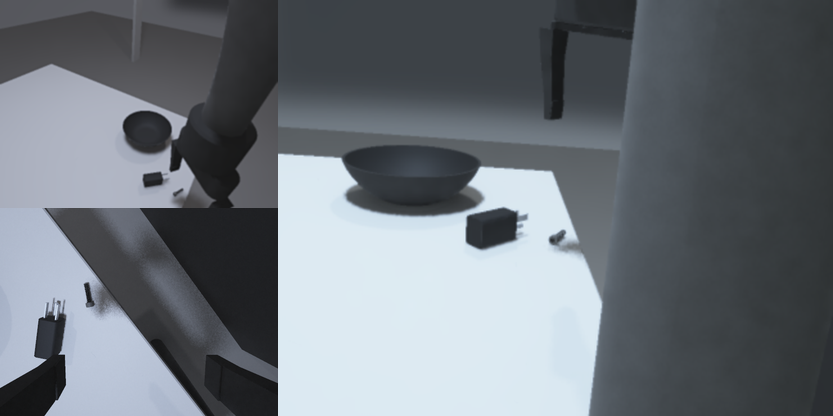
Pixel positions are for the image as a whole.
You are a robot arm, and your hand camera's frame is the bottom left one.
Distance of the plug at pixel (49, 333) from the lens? 19.4 cm.
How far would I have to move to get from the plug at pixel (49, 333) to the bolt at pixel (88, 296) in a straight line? About 6.0 cm.
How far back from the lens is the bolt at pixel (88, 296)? Roughly 21.3 cm from the viewpoint.
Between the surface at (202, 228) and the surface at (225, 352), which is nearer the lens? The surface at (202, 228) sits closer.
